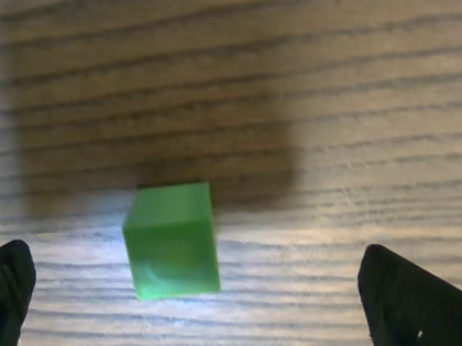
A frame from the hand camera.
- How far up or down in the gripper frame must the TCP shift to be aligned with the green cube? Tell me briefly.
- A correction of 0.2 centimeters up.
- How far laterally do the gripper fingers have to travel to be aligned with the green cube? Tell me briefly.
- Should be 0.7 centimeters left.
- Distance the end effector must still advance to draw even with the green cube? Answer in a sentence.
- It's 0.6 centimeters.
